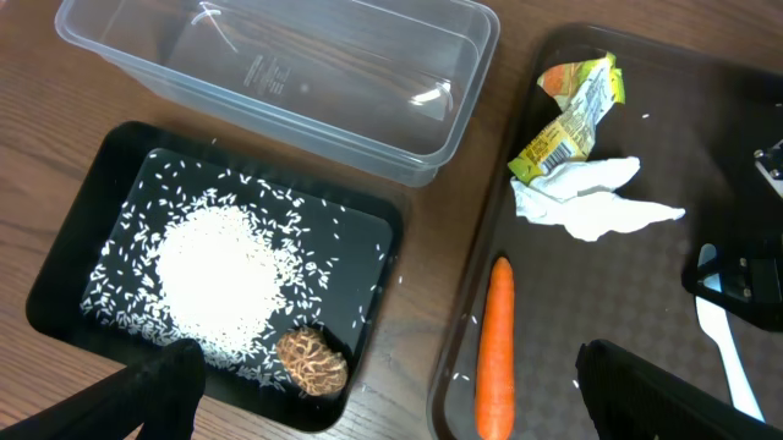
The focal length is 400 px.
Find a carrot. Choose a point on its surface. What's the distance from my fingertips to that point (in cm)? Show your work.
Where the fingertips would meet: at (390, 361), depth ≈ 9.5 cm
Carrot: at (496, 348), depth ≈ 31.4 cm
Forward = object depth - fingertip depth = 31.4 - 9.5 = 21.9 cm
Right of the fingertips ≈ 8.1 cm
Down from the fingertips ≈ 6.8 cm
Distance = sqrt(forward^2 + right^2 + down^2) = sqrt(21.9^2 + 8.1^2 + 6.8^2) = 24.3 cm
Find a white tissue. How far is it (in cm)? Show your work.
Location: (569, 199)
Edges: (588, 162), (605, 231)
Apparent span = sqrt((605 - 588)^2 + (231 - 162)^2) = 71 px
Real span ≈ 5.8 cm
Distance = focal length * real span / apparent span = 400 * 5.8 / 71 = 32.7 cm
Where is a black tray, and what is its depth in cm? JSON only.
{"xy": [600, 289], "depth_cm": 33.8}
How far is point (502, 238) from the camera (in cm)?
34.9
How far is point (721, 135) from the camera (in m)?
0.361
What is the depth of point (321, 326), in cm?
33.8
